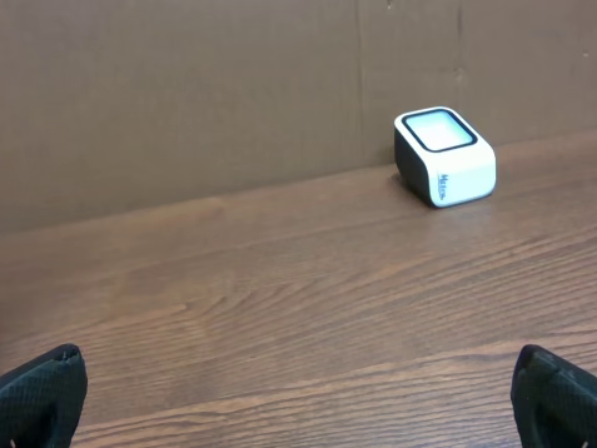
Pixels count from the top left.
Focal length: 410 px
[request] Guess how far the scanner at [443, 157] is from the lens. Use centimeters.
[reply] 47.6 cm
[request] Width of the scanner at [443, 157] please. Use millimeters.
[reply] 117 mm
